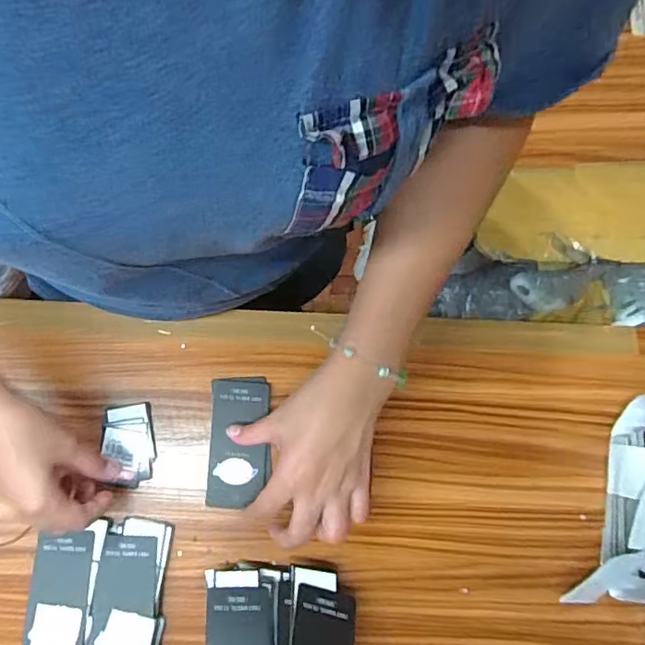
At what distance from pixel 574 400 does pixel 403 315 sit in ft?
0.749

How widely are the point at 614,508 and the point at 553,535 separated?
0.172ft

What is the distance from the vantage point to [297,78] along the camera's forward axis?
18.8 cm

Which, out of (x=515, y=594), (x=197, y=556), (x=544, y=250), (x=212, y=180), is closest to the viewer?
(x=212, y=180)

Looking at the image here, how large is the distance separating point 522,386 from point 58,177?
0.433 metres

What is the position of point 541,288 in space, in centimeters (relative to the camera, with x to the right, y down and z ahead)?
(22.3, -3.6, 63.0)

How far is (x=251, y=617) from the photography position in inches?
15.94

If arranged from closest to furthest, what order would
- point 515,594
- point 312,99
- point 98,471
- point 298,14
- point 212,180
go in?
point 298,14
point 312,99
point 212,180
point 98,471
point 515,594

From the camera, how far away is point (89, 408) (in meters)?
0.452

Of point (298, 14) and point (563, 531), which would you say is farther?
point (563, 531)

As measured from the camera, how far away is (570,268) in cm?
55.2

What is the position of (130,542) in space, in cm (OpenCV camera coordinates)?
(-16.6, 18.7, 42.4)

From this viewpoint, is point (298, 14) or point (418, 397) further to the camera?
point (418, 397)

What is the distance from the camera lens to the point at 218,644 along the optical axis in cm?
39.3

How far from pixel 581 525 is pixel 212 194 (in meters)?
0.450

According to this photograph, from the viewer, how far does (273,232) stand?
0.251 m

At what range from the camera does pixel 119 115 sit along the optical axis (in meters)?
0.186

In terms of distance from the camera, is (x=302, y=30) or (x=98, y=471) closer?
(x=302, y=30)

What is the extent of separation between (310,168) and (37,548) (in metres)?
0.404

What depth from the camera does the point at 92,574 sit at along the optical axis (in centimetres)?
41.0

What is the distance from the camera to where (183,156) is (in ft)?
0.670

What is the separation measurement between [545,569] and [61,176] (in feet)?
1.620

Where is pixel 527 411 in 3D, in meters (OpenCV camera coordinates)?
(0.171, 0.079, 0.512)
